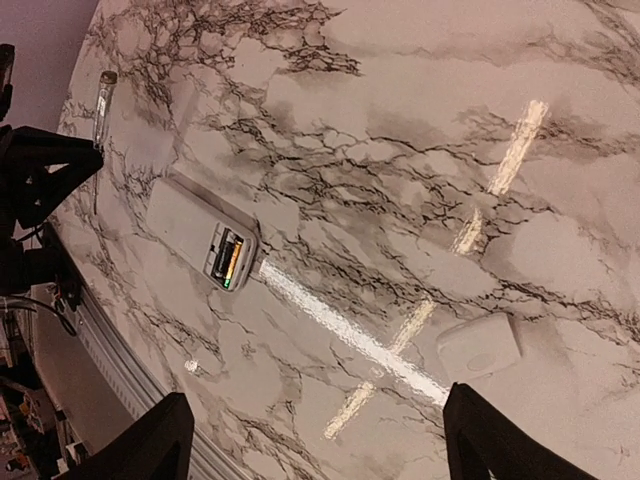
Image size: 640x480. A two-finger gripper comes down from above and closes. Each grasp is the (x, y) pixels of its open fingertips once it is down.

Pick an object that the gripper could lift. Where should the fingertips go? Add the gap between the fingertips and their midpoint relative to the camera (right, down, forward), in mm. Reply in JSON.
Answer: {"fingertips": [[192, 274], [208, 180]], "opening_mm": 88, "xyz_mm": [-99, -8, 295]}

